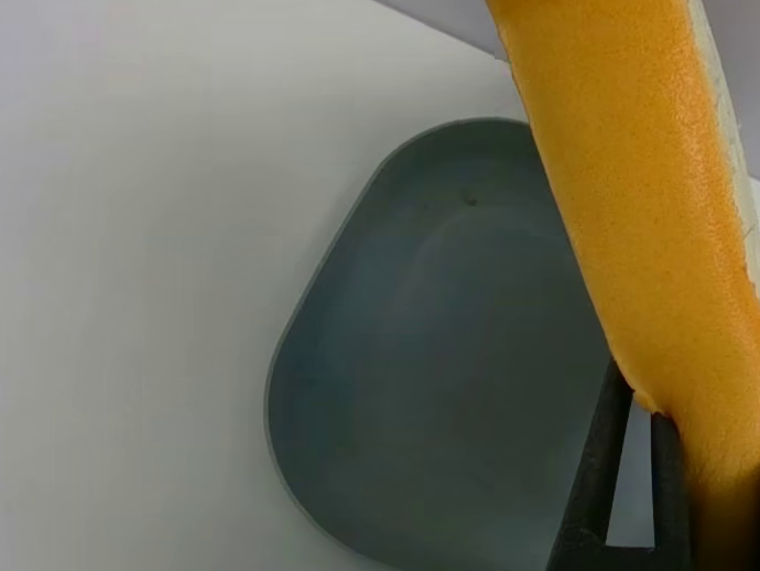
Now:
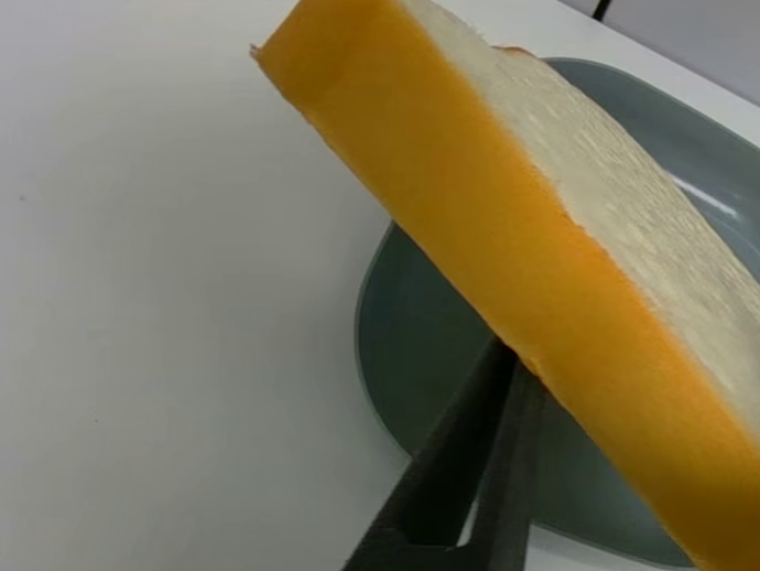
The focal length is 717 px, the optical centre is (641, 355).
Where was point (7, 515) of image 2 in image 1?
out of view
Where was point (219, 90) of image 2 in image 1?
[152, 158]
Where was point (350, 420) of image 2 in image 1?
[277, 483]
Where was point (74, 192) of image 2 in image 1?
[0, 264]
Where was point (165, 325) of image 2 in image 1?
[90, 394]
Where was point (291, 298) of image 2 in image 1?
[219, 362]
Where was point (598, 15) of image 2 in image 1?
hidden
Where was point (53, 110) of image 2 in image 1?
out of view
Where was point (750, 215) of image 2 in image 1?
hidden
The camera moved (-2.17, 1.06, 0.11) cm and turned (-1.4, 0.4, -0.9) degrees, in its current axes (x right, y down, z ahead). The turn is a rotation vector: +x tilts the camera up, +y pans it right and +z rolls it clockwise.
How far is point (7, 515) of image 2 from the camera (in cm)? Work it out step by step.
Match in image 1: out of view, so can't triangulate
Depth ≈ 15.3 cm
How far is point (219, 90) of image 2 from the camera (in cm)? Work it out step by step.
Match in image 1: (152, 158)
Lens distortion: small
Without the rotation = (152, 158) rotated by (1.4, -0.4, 0.9) degrees = (144, 130)
Disparity in x = 144 - 219 = -75 px
Pixels from centre = 144 - 641 = -497 px
Depth = (focal length × move right - pixels from centre × move ahead) / disparity = (717 × (-2.17) - (-497) × 0.11) / (-75) = (-1555.89 - (-54.67)) / (-75) = -1501.22 / (-75) = 20.0 cm
